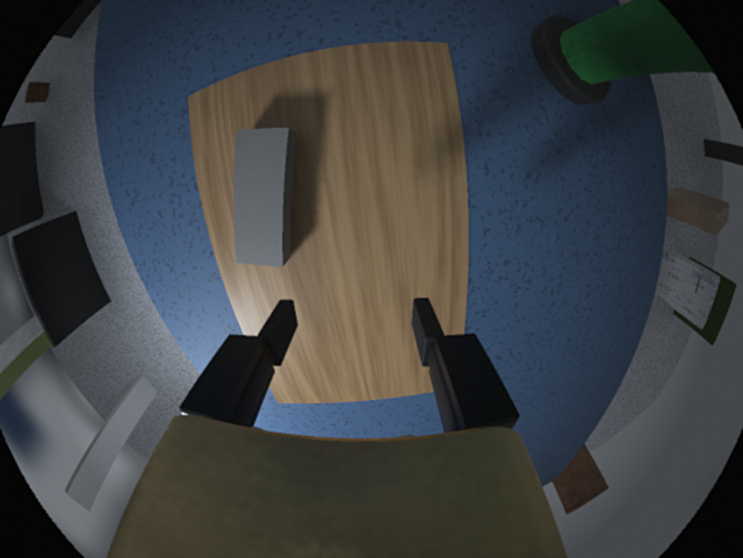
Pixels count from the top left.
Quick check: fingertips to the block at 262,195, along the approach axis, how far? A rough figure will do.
About 4 centimeters along the axis.

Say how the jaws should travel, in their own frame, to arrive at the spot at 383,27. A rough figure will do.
2 centimeters right, 19 centimeters up and 7 centimeters forward.

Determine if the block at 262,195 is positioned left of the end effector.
yes

